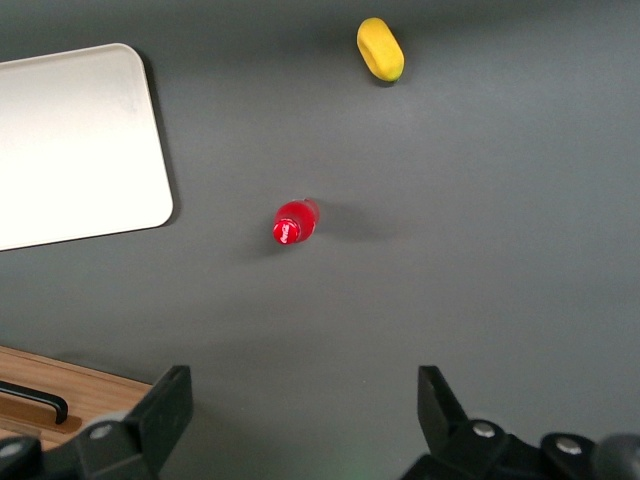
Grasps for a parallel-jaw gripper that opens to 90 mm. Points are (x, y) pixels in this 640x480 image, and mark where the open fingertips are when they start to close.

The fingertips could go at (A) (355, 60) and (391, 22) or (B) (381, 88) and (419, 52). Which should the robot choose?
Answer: A

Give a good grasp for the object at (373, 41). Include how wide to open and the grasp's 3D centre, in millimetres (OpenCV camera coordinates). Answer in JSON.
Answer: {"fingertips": [[358, 64], [399, 39]], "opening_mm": 65, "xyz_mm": [75, -260, 528]}

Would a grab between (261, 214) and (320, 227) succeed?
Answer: Yes

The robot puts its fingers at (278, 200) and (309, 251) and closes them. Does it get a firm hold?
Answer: Yes

